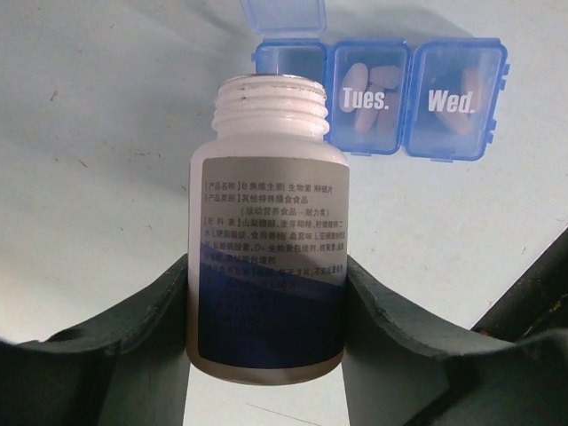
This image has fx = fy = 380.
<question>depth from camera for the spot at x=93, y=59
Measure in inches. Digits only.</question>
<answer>7.2</answer>
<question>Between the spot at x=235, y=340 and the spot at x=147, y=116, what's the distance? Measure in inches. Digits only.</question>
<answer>5.2</answer>
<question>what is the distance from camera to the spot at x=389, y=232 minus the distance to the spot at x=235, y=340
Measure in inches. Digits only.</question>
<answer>3.1</answer>
